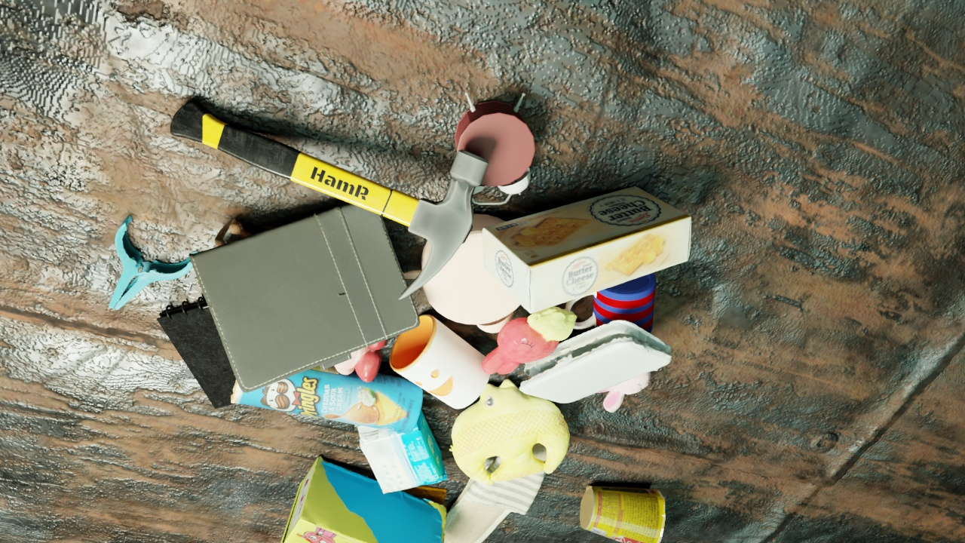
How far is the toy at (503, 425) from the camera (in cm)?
97.2
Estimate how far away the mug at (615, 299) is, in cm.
87.0
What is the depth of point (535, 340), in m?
0.84
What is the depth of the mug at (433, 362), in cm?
88.6
